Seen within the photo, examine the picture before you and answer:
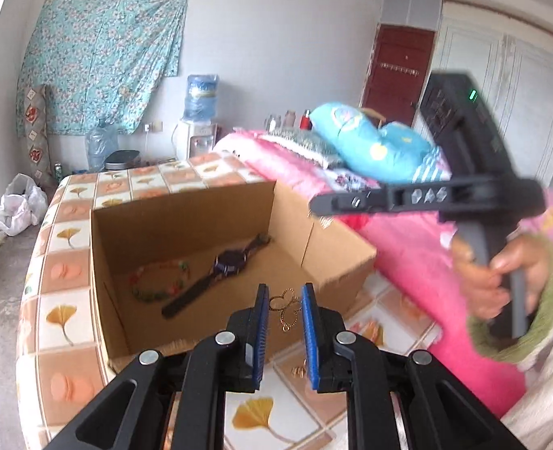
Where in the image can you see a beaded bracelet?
[159,282]

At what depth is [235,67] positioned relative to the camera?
6.147 ft

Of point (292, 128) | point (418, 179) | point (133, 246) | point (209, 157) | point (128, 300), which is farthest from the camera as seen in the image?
point (292, 128)

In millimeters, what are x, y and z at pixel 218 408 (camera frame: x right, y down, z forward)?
(-16, 48, 51)

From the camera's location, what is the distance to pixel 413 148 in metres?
1.020

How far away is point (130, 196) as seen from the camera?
0.514m

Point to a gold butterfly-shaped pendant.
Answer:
(285, 305)

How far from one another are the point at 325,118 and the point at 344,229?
2.181 ft

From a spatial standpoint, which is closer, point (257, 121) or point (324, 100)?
point (257, 121)

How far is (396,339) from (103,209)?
442 mm

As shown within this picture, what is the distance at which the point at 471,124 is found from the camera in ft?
0.379

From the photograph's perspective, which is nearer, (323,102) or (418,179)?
(418,179)

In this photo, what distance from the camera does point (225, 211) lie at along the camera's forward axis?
394 mm

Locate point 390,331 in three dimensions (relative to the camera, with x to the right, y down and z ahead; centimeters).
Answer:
(16.8, 15.6, 31.5)

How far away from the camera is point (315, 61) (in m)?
2.249

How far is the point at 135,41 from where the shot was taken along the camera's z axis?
126.2cm

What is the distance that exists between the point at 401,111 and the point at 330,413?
312.2 centimetres

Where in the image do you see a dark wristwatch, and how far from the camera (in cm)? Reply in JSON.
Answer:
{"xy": [229, 264], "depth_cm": 36.5}

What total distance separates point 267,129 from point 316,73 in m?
1.485

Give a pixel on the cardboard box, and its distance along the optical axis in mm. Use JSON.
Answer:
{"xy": [324, 248], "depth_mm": 366}

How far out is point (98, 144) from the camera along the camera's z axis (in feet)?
4.568
